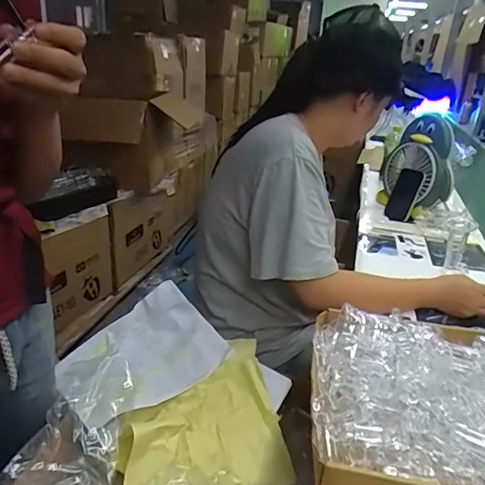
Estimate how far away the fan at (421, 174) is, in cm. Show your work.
Endpoints: (423, 114), (423, 208)
True size ~ 28.6 cm
Size in pixels = 208 - 114 = 94 px
Focal length ~ 450 px
Distance from the camera = focal length * true size / size in pixels = 450 * 28.6 / 94 = 136.9 cm
